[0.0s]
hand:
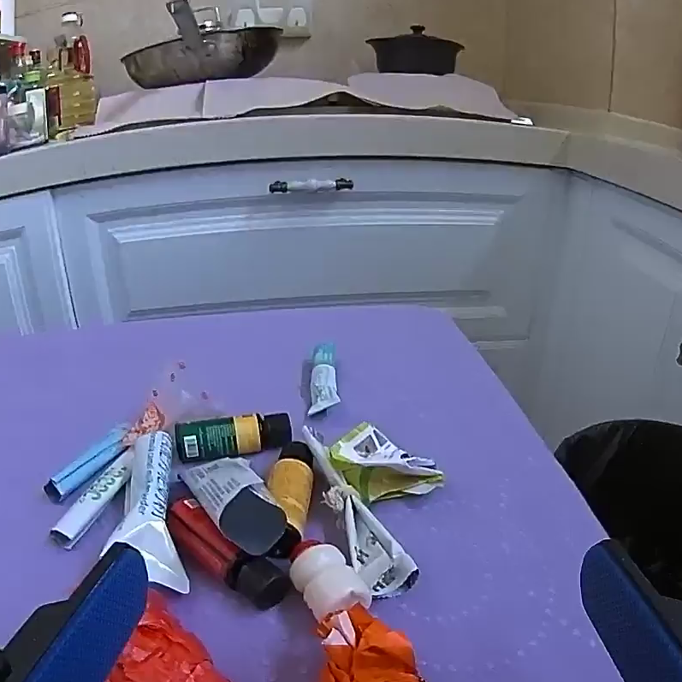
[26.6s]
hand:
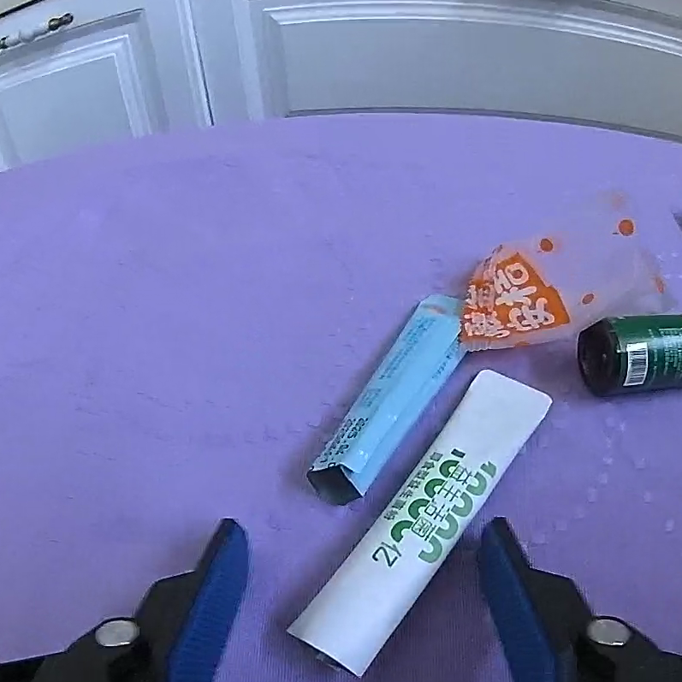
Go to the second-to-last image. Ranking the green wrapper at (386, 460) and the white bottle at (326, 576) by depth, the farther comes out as the green wrapper.
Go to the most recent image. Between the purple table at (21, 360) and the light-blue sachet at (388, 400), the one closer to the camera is the light-blue sachet.
